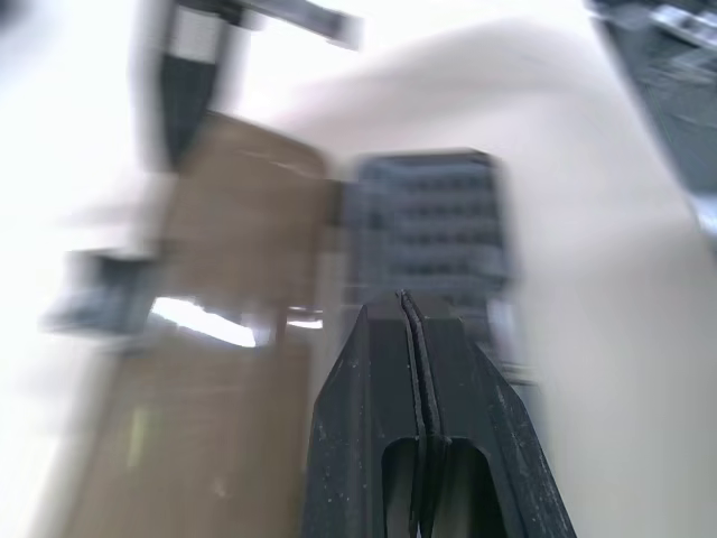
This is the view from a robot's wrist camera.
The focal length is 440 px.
In camera coordinates, pixel (438, 498) has a depth of 6.2 centimeters.
In camera coordinates, pixel (494, 152) has a depth of 25.2 centimeters.
In camera coordinates, pixel (389, 271) has a depth of 21.4 centimeters.
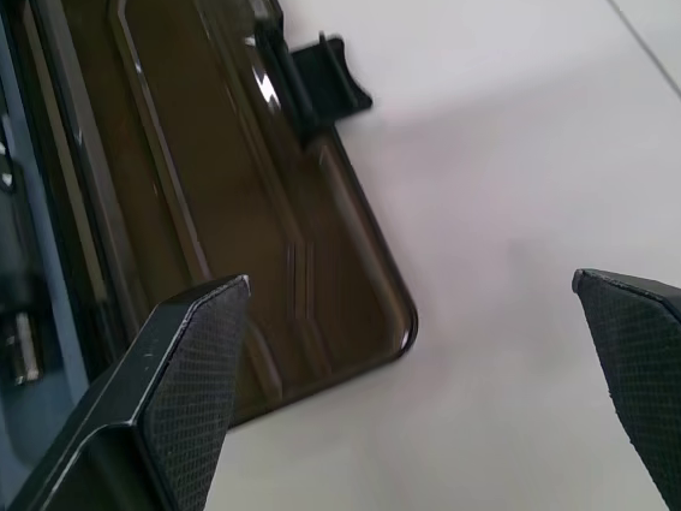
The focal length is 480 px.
In camera coordinates, pixel (294, 345) has a depth of 14.6 centimeters.
In camera coordinates, pixel (652, 368) has a depth of 7.5 centimeters.
In camera coordinates, pixel (160, 148) has a depth of 16.9 centimeters.
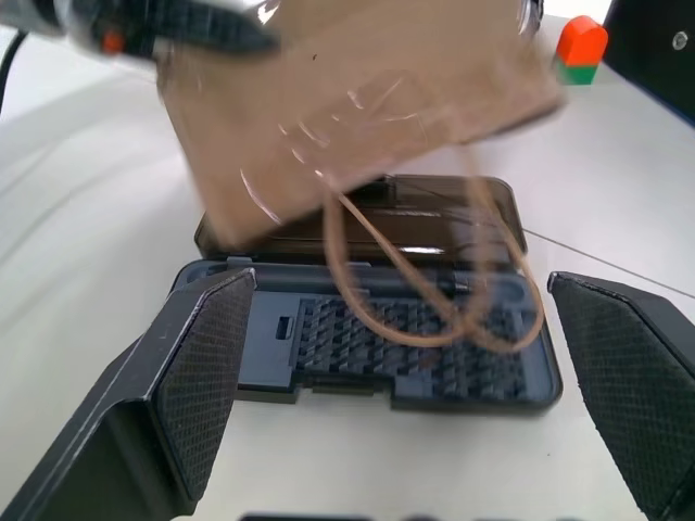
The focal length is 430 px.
In camera coordinates, pixel (425, 67) has a depth of 22.3 centimeters.
In camera coordinates, pixel (604, 320) has a depth of 8.1 centimeters.
In camera coordinates, pixel (526, 46) has a depth of 21.6 centimeters.
